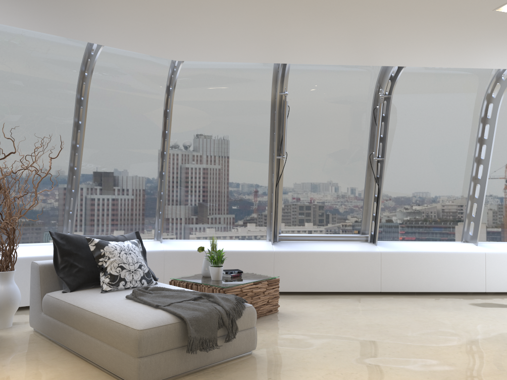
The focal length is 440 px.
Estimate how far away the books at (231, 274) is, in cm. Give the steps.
Opposite edges: (222, 274), (242, 273)
Actual span ≈ 24.2 cm
Span in pixels = √((242 - 222)² + (274 - 273)²) = 20 px
Depth = focal length × actual span / span in pixels = 440 × 24.2 / 20 = 532.4 cm
